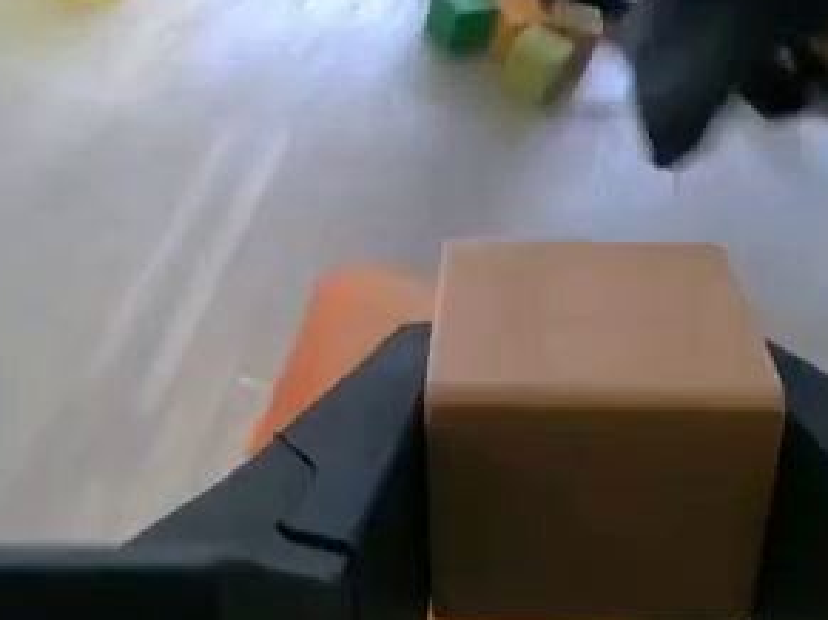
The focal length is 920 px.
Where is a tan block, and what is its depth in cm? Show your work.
Location: (604, 428)
Endpoints: (425, 433), (781, 433)
Apparent span = 781 - 425 = 356 px
True span ≈ 3.1 cm
Depth = focal length * true span / apparent span = 920 * 3.1 / 356 = 8.0 cm
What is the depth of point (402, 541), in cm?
7.9
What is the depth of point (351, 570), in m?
0.06
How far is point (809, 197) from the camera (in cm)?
55.9
